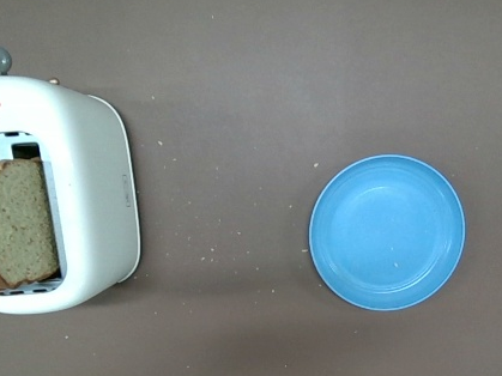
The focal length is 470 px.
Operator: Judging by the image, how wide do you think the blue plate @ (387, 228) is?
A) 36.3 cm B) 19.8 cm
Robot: B
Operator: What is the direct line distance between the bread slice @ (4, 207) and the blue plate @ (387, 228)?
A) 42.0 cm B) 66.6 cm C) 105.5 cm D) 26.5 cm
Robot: A
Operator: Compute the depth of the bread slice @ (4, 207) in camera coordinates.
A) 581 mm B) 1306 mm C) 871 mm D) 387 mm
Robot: D
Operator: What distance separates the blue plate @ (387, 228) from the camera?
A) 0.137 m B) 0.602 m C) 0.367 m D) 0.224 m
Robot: B
